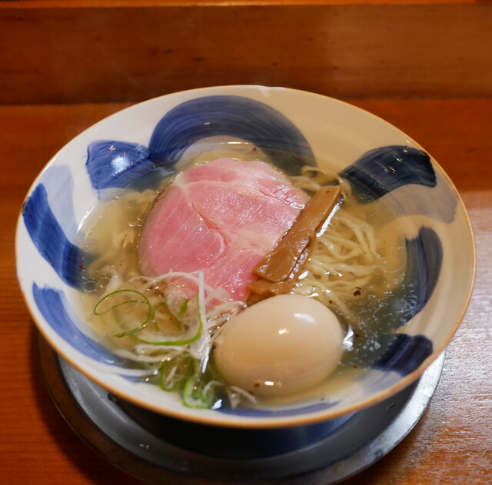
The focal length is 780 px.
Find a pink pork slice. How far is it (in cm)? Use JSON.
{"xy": [218, 223], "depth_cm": 37.4}
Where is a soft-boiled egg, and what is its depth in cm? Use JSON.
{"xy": [280, 345], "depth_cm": 31.0}
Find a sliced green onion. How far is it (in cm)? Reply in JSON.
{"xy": [177, 340], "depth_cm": 33.1}
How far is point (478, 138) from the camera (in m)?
0.476
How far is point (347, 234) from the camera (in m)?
0.383
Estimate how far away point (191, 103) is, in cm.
41.0
